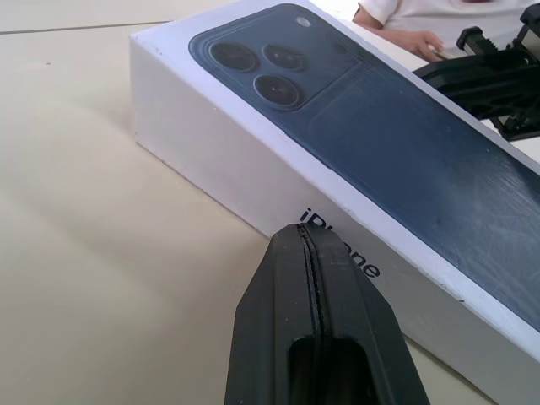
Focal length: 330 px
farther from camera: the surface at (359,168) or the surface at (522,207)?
The surface at (522,207).
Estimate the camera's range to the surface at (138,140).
120 millimeters.
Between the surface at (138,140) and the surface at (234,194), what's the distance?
44 millimeters.
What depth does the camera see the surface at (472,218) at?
105 millimeters.
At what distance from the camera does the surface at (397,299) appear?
95 millimeters.
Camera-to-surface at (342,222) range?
89 millimeters.
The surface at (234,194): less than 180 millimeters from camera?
Yep.
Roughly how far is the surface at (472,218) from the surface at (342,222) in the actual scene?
48 millimeters.
